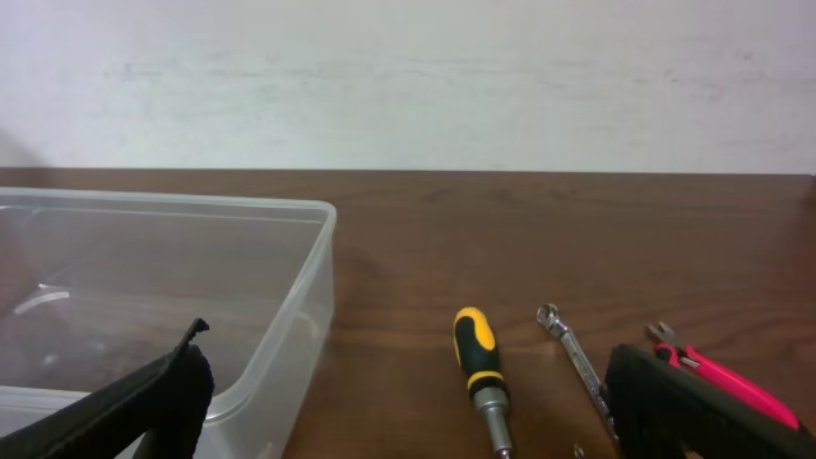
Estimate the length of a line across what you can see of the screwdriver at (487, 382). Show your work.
True size ≈ 2.3 cm
Endpoints: (468, 389), (502, 377)
Apparent size = √((502 − 468)² + (389 − 377)²) = 36 px
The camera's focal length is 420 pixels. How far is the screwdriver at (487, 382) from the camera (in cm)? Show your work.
Depth = focal length × true size / apparent size = 420 × 2.3 / 36 = 26.8 cm
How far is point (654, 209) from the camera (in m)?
0.507
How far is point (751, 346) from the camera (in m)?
0.320
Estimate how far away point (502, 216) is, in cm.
49.4
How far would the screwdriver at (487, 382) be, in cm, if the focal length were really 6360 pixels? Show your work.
Depth = focal length × true size / apparent size = 6360 × 2.3 / 36 = 406.3 cm
